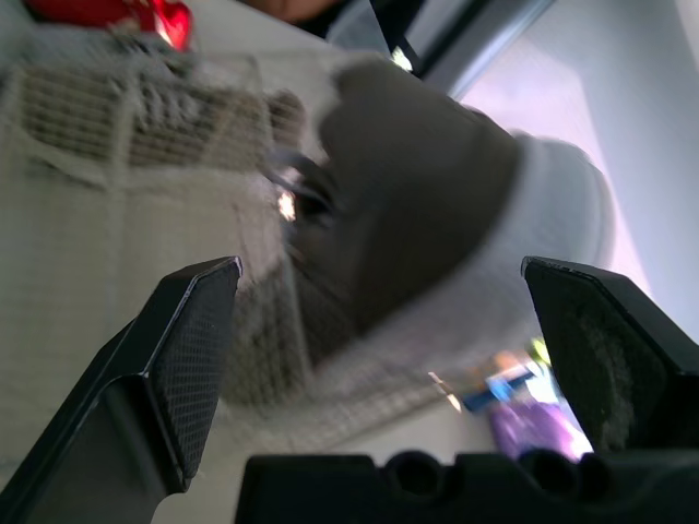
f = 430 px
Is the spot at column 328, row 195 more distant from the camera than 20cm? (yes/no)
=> no
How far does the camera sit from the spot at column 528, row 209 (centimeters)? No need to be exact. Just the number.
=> 11
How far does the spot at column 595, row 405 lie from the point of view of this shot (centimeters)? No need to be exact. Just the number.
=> 8
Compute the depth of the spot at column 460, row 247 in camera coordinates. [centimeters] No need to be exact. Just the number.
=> 11
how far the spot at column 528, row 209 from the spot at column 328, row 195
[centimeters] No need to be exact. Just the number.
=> 7
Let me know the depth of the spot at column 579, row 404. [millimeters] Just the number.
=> 81
